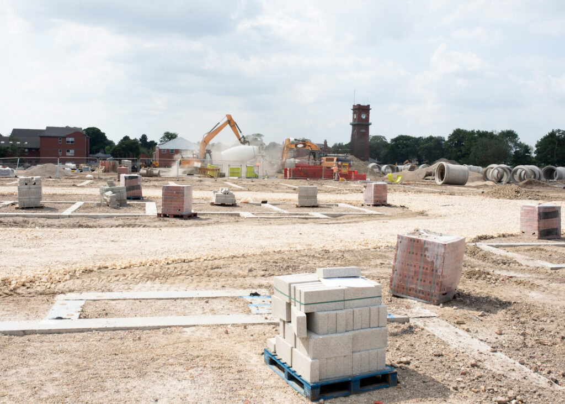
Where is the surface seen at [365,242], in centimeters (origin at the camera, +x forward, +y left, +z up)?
(1224, -214, -104)

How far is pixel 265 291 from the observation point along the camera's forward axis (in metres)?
7.69

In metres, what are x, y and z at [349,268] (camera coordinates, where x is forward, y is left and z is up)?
(5.07, -0.71, -0.71)

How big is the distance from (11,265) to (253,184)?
92.0 feet

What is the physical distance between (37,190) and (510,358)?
1687 cm

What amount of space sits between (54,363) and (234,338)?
195 cm

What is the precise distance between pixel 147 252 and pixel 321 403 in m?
7.13

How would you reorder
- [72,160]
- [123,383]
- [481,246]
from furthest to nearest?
[72,160] > [481,246] > [123,383]

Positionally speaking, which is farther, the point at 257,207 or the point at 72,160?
the point at 72,160

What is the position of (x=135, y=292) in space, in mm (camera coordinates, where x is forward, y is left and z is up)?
(7391, 2283, -1405)

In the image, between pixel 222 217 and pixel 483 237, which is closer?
pixel 483 237

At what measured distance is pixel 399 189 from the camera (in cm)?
3466

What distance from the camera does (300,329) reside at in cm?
435

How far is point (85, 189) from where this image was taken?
27391mm

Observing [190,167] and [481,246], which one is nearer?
[481,246]

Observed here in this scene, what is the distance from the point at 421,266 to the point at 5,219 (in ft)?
43.2

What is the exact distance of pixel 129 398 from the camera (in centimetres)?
418

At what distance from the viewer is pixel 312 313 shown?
14.7ft

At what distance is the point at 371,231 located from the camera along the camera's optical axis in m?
14.2

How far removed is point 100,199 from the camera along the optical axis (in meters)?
19.7

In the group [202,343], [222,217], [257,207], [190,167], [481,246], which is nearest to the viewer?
[202,343]

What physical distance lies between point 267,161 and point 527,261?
1864 inches

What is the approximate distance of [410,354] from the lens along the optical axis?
212 inches
